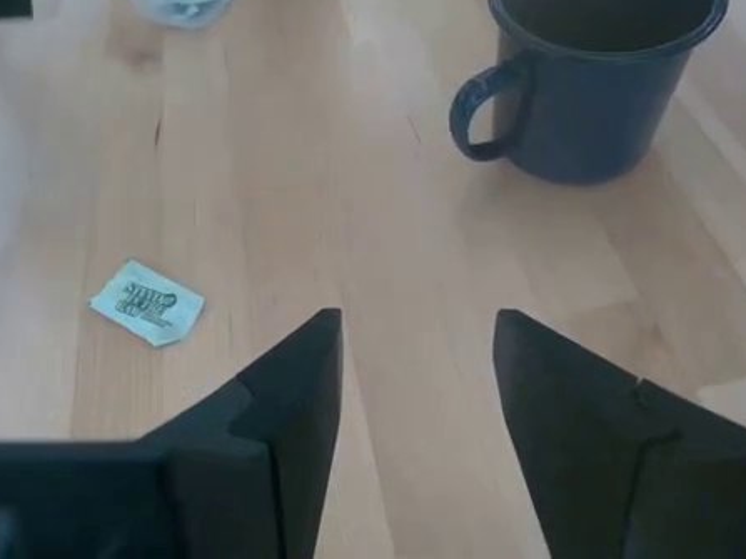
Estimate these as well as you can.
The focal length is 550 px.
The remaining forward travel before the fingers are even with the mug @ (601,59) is 144 millimeters.
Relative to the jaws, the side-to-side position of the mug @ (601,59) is 86 millimeters to the right.
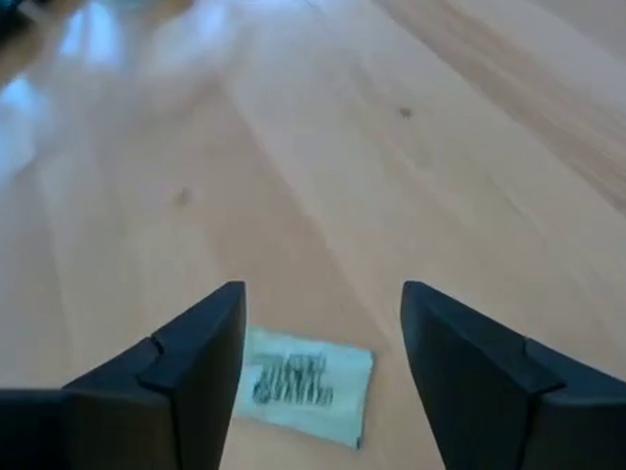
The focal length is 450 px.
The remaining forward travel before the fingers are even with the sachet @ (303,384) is 49 millimeters.
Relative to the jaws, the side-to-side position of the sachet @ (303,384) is 3 millimeters to the left.
